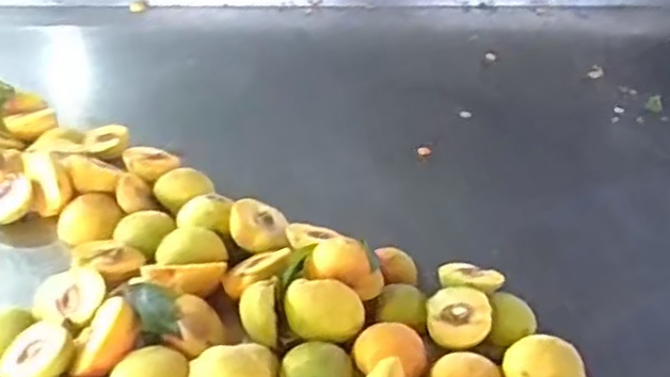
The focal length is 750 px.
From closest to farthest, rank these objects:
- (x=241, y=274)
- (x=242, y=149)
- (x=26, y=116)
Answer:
(x=241, y=274), (x=26, y=116), (x=242, y=149)

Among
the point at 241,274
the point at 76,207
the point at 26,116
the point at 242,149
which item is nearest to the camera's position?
the point at 241,274

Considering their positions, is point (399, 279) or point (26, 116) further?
point (26, 116)

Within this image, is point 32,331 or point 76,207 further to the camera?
point 76,207

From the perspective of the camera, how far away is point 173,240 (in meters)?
0.70

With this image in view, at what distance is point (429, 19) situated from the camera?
3.885 feet

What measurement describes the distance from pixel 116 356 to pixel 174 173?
26.1 centimetres

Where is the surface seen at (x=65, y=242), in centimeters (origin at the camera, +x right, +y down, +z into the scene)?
(-27.1, 5.4, 75.4)

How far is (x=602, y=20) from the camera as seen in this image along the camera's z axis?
4.046ft

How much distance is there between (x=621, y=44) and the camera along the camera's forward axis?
108.8cm

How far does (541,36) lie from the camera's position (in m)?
1.19

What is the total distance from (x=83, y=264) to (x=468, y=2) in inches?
33.97

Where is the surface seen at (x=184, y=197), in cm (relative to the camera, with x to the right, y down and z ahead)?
(-15.8, 0.9, 78.1)

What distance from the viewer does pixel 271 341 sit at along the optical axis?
61.0cm

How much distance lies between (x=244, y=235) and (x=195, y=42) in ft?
1.88

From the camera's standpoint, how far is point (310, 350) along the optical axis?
59.4 cm

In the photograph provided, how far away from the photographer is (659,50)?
1044 mm

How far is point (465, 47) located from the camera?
1142mm

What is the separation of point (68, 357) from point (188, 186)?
24.8 cm

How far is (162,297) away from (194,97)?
68.7cm

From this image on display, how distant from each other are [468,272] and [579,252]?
0.18m

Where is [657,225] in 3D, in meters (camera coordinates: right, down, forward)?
(0.333, 0.038, 0.767)

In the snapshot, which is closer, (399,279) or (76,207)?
(399,279)
